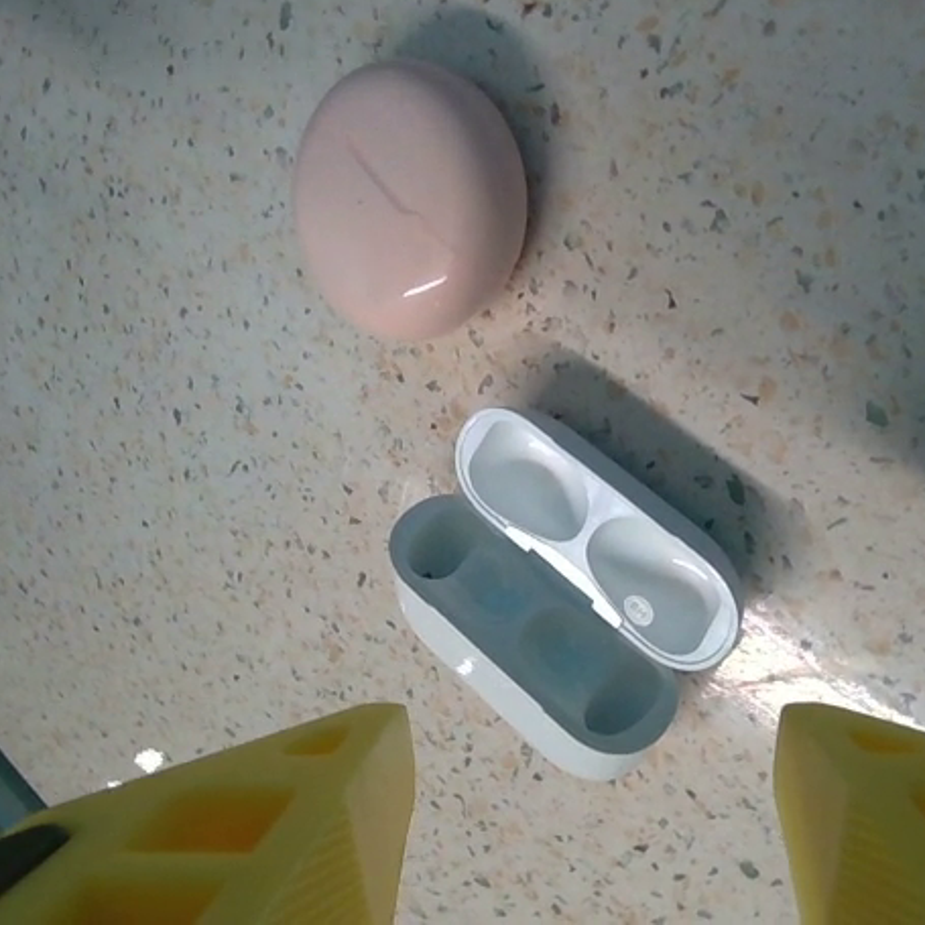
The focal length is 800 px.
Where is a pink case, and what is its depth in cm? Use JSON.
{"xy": [411, 198], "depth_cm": 13.3}
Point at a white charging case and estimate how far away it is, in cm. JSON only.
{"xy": [560, 631], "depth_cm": 13.9}
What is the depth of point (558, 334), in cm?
14.9
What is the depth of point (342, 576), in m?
0.191
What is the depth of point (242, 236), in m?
0.186
